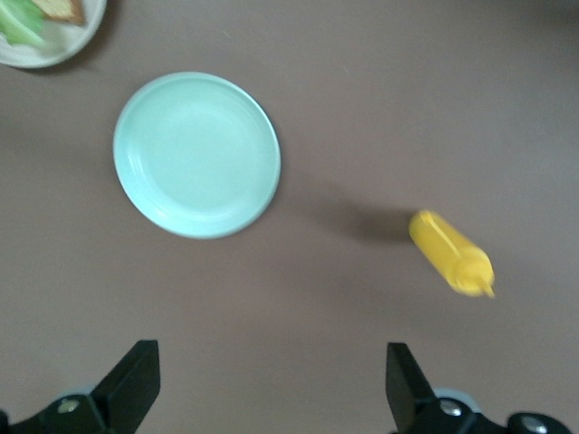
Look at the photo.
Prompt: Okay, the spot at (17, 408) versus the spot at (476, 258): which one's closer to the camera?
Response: the spot at (476, 258)

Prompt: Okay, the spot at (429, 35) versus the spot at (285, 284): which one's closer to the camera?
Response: the spot at (429, 35)

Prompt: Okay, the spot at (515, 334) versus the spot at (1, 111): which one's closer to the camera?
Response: the spot at (1, 111)

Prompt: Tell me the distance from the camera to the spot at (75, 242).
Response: about 531 millimetres

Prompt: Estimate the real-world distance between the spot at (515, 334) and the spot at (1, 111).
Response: about 765 millimetres

